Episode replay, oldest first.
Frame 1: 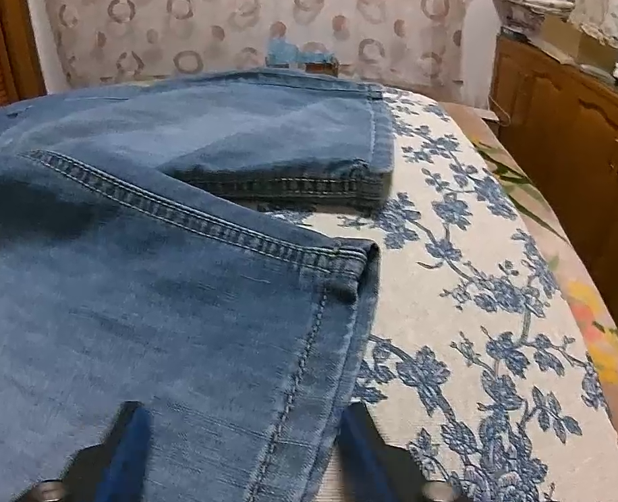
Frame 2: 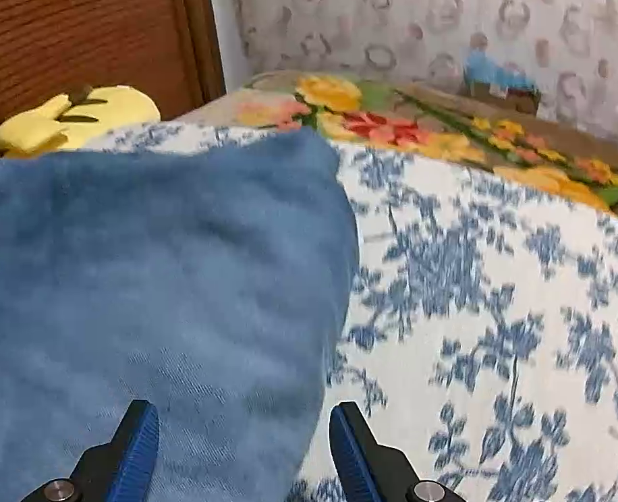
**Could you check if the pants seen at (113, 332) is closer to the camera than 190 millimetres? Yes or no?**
Yes.

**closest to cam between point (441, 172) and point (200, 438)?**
Point (200, 438).

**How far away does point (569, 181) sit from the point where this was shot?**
Around 885 millimetres.

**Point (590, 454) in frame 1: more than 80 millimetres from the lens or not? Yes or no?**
Yes.

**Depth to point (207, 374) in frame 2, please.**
Around 124 millimetres.

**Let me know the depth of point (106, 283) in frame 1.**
Around 164 millimetres.

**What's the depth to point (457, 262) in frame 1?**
Around 190 millimetres.

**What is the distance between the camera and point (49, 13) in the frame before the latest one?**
Around 1729 millimetres.

